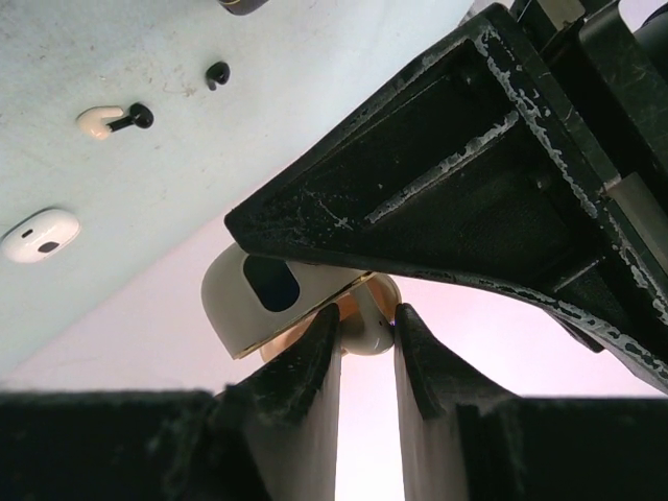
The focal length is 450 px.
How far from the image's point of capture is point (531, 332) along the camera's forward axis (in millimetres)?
809

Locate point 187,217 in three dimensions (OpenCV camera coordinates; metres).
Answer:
(-0.212, -0.048, 0.673)

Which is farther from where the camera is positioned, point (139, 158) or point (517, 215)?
point (139, 158)

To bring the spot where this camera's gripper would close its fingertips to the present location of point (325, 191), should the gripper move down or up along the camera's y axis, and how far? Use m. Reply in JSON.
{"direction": "up", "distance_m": 0.033}

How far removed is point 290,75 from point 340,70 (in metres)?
0.120

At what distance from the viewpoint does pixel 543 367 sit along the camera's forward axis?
0.802m

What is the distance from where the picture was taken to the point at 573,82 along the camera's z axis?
10.0cm

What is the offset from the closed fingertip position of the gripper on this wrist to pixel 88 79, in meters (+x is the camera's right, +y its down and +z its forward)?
(-0.153, -0.117, 0.122)

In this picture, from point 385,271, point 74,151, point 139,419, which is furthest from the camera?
point 74,151

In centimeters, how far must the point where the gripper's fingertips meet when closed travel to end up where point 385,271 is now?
3.5

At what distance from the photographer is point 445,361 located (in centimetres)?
8.8

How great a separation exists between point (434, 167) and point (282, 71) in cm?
38.1

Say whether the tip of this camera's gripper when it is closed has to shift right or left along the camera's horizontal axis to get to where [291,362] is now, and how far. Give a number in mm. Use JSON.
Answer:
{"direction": "left", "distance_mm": 19}

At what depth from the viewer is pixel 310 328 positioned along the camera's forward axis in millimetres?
115

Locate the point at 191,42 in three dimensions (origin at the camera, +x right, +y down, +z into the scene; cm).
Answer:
(-9.4, -13.9, 30.6)

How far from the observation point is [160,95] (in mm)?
337

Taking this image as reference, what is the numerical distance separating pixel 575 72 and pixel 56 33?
23.8 centimetres

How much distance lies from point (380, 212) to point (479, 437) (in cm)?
7.5

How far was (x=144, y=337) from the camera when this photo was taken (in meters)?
0.763

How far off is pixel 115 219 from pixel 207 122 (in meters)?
0.152

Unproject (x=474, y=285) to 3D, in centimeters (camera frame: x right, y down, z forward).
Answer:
(3.5, 0.9, 10.8)

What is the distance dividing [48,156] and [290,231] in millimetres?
265

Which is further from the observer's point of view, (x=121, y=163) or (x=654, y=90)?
(x=121, y=163)

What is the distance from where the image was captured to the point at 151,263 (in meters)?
0.760

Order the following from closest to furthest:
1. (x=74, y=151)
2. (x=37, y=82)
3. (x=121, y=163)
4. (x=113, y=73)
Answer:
(x=37, y=82), (x=113, y=73), (x=74, y=151), (x=121, y=163)

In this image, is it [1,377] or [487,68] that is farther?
[1,377]

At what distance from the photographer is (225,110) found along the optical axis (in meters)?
0.439
